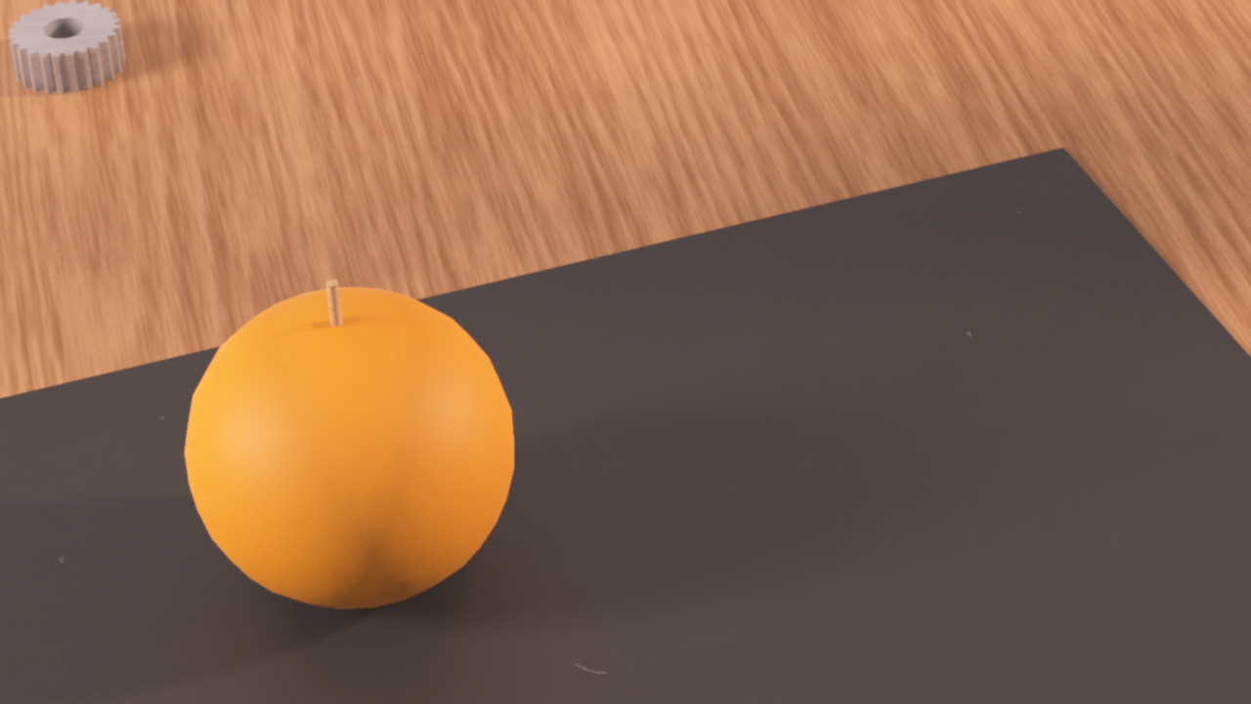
### Check: the gear at [66, 47] nearer than 60 in to camera? Reply YES or NO.
YES

### Guess how far the spot at pixel [187, 373] is from the lens.
Measured from the camera, the spot at pixel [187, 373] is 32.5 in away.

### Quick one: depth of the spot at pixel [124, 235]?
The camera is separated from the spot at pixel [124, 235] by 34.5 in.

### Estimate the camera's range to the spot at pixel [251, 491].
The camera is separated from the spot at pixel [251, 491] by 28.1 in.

### Length of the straight line joining the spot at pixel [241, 450] and the gear at [66, 47]?
The Euclidean distance from the spot at pixel [241, 450] to the gear at [66, 47] measures 9.8 in.

### Estimate the distance that separates the spot at pixel [420, 50] and the spot at pixel [251, 491].
The 3D distance between the spot at pixel [420, 50] and the spot at pixel [251, 491] comes to 10.1 in.

### Please tell me the depth of the spot at pixel [403, 337] as seen from the camera.
The range from the camera to the spot at pixel [403, 337] is 28.5 in.

